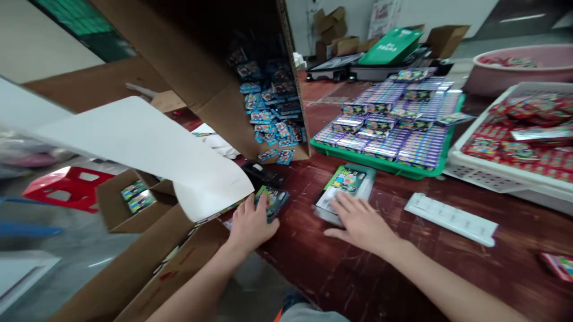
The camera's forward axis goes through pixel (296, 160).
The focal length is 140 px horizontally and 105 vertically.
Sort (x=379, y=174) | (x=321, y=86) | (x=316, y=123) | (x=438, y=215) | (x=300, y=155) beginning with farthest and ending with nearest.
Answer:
(x=321, y=86), (x=316, y=123), (x=300, y=155), (x=379, y=174), (x=438, y=215)

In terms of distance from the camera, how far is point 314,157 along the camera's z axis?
0.551 metres

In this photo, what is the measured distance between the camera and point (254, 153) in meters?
0.572

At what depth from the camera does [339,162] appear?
1.677ft

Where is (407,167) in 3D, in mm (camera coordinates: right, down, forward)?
(291, 26, 375)

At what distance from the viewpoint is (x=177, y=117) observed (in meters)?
1.164

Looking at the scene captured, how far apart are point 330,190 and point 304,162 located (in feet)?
0.584

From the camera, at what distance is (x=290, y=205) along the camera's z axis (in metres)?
0.428

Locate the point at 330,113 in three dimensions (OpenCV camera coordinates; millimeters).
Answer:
(180, -327, 764)

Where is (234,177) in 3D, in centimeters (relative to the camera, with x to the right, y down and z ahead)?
(-23.3, 8.8, 52.9)

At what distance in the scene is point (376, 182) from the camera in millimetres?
431

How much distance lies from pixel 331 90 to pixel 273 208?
1.053 metres

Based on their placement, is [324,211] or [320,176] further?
[320,176]

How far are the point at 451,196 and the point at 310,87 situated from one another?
1.209m

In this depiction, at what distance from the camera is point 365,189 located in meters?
0.412

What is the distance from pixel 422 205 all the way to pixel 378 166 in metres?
0.159

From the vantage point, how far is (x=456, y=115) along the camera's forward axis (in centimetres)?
42.0

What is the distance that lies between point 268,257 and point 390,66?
140.9 cm

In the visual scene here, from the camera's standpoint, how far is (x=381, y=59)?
2.928ft

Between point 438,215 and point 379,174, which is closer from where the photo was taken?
point 438,215

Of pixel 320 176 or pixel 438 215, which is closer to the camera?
pixel 438 215

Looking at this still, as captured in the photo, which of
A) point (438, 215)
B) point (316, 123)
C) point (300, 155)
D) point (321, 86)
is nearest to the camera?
point (438, 215)

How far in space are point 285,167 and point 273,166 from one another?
0.050 meters
